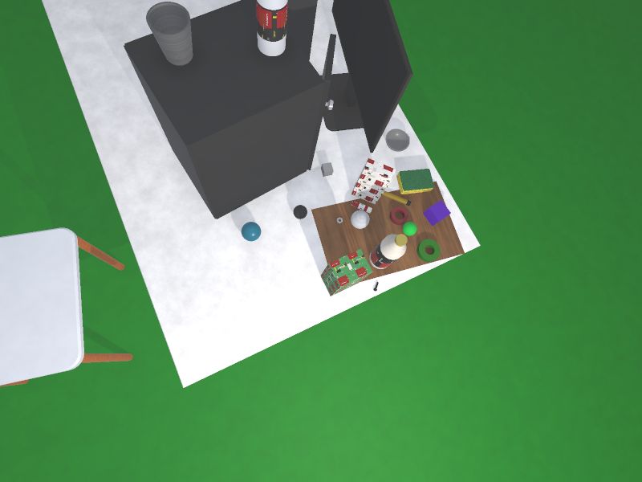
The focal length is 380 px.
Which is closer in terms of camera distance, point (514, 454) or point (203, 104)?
point (203, 104)

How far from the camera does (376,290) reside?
1116mm

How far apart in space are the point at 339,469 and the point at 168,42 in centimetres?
155.9

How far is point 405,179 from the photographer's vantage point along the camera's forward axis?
1204 millimetres

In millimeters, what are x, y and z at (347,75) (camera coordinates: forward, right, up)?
(1320, 91, 577)

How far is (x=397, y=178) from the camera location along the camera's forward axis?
1232 mm

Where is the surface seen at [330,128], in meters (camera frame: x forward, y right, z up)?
(1.250, 0.031, 0.371)

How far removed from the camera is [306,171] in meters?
1.204

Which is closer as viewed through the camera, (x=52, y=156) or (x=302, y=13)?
(x=302, y=13)

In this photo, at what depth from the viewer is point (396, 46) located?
0.843 m

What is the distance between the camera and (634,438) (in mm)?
1705

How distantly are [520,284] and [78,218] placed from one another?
2.077 meters

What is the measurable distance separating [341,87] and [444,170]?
902 millimetres

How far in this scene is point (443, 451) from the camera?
1.583 meters

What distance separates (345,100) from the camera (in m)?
1.289

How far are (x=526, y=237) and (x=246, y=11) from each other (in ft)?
5.599

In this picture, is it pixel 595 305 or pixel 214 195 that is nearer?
pixel 214 195
